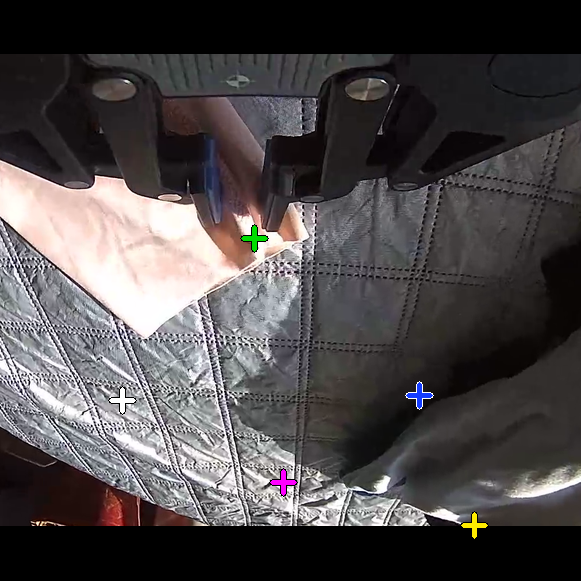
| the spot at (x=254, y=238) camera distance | 6.7in |
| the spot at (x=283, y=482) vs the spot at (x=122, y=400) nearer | the spot at (x=122, y=400) |
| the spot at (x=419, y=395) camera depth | 9.8in |
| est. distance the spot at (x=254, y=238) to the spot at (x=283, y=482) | 9.7in |
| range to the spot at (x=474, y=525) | 10.1in |
